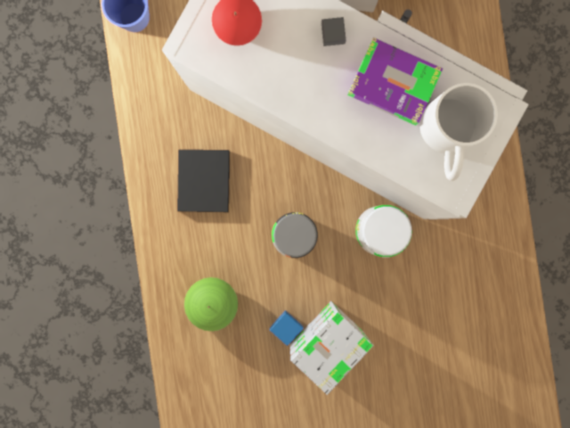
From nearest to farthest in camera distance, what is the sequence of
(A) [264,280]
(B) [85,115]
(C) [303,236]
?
(C) [303,236] < (A) [264,280] < (B) [85,115]

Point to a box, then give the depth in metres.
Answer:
[394,81], 1.049 metres

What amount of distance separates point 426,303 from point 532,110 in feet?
2.836

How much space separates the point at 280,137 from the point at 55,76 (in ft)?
3.013

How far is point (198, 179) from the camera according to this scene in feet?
4.349

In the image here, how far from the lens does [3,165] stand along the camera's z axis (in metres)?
2.035

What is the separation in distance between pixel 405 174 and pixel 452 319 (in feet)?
1.178

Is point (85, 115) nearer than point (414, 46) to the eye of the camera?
No

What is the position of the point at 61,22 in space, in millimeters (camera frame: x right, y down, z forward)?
(-519, -442, 2040)

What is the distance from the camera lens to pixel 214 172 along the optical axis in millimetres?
1326

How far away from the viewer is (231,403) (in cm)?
134.4

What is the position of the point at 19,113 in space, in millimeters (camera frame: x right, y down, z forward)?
(-615, -232, 2037)

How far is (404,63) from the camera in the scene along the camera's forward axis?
1049 millimetres

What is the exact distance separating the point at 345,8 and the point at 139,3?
1.312 ft

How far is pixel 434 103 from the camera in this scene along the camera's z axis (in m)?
0.995

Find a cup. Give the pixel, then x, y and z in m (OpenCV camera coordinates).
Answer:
(126, 13), at (-0.242, -0.306, 1.347)

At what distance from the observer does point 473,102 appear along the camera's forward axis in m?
1.038

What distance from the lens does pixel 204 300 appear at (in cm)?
127.4

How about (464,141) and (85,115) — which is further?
(85,115)
